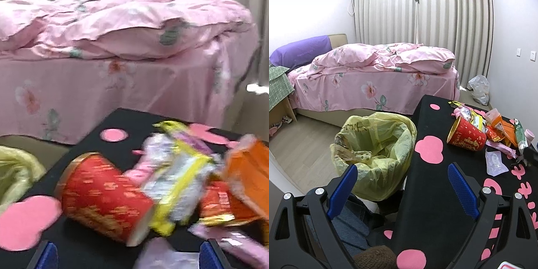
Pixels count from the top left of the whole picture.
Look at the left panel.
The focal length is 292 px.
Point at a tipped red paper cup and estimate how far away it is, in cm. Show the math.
Location: (106, 203)
Opposite edges: (92, 228), (122, 172)
Size in pixels = sqrt((122 - 92)**2 + (228 - 172)**2) = 64 px
Real size ~ 6.2 cm
Depth = focal length * real size / size in pixels = 292 * 6.2 / 64 = 28.3 cm
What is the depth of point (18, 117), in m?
0.893
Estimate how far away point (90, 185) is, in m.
0.270
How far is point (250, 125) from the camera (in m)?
1.583
